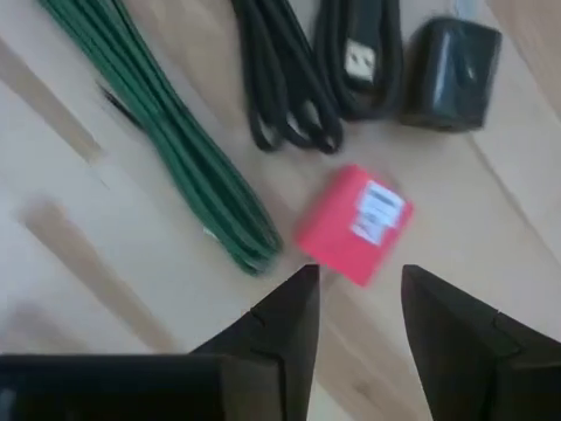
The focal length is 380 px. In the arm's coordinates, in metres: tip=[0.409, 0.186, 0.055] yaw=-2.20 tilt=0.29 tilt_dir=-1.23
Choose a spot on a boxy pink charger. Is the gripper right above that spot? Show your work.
Boxy pink charger: pixel (354, 222)
Going straight down, the gripper lands at: (342, 252)
Gap right in the picture ~ 0.005 m
Gap up in the picture ~ 0.011 m
Picture right, in the arm's axes = (cos(yaw), sin(yaw)) = (cos(-2.20), sin(-2.20)) = (-0.589, -0.808)
Picture up, in the arm's axes = (-sin(yaw), cos(yaw)) = (0.808, -0.589)
Move = gap right * picture right + gap up * picture up = 0.005 * (-0.589, -0.808) + 0.011 * (0.808, -0.589) = (0.006, -0.011) m
Target = tip + move = (0.409, 0.186) + (0.006, -0.011) = (0.415, 0.175) m
Distance to move = sqrt(0.006**2 + (-0.011)**2) = 0.013 m
Lined up (within 0.02 m)? 0.013 < 0.02, so yes
